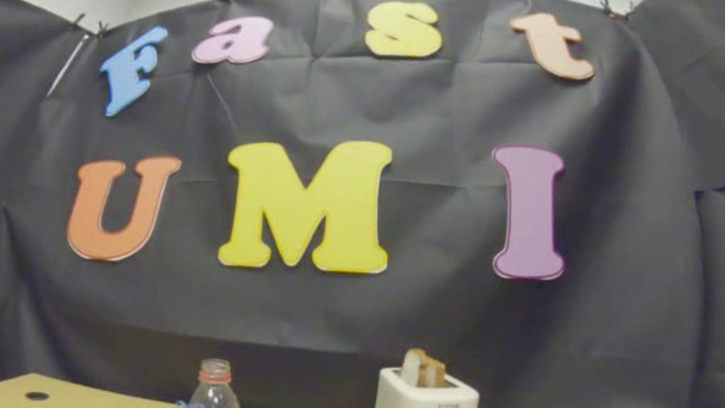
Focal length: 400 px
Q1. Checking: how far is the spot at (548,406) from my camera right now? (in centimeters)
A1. Estimated at 62.2 cm.

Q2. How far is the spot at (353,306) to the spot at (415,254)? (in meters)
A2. About 0.165 m, straight-line.

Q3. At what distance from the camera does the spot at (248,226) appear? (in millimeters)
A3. Maybe 811 mm.

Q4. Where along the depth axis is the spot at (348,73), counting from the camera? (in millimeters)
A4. Roughly 960 mm.

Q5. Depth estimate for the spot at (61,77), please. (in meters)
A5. It's about 1.120 m away.

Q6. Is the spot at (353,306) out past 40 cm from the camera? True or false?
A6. True.

